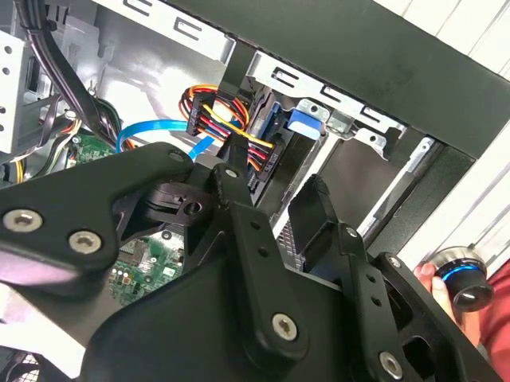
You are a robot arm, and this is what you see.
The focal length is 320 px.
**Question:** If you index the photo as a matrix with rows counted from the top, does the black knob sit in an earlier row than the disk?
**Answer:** no

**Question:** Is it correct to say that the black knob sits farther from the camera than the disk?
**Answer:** yes

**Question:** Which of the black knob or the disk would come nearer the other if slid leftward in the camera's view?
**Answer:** the black knob

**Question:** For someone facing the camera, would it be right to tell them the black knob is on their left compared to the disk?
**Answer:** yes

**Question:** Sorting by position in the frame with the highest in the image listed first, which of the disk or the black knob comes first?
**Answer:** the disk

